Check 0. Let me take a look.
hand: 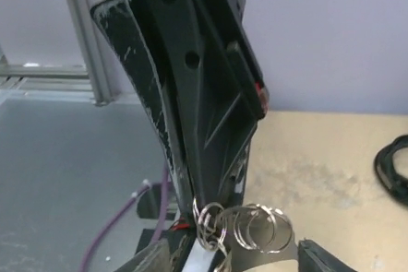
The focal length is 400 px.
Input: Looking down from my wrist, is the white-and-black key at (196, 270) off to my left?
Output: Yes
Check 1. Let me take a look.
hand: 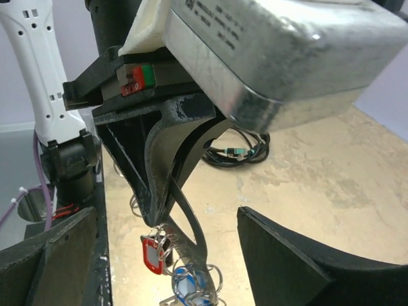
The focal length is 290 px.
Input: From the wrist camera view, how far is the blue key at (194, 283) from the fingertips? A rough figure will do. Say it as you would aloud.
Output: Eight centimetres
